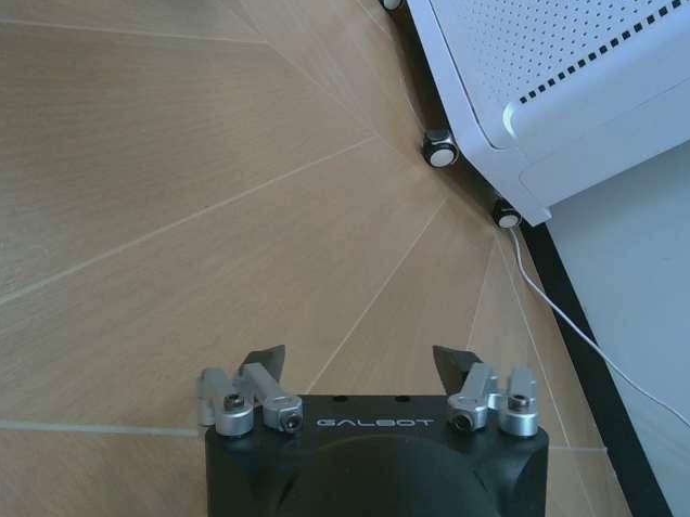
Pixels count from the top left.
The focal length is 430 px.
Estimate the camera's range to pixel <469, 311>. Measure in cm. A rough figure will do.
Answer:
58
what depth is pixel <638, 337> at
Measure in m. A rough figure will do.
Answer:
0.84
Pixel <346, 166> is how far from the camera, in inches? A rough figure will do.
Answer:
19
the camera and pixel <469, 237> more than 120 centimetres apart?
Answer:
No.
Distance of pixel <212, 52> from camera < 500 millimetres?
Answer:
Yes.
